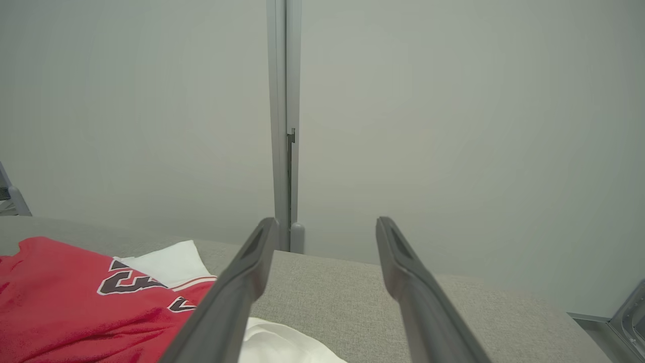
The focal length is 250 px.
The additional distance from the camera to the surface at <544, 196>, beyond the jersey seen at <76, 308>, is 13 inches.
The surface at <188, 290> appears at a camera distance of 11 inches.
The surface at <429, 243> sits 26 inches from the camera.
The surface at <565, 193> appears at a camera distance of 21 inches.
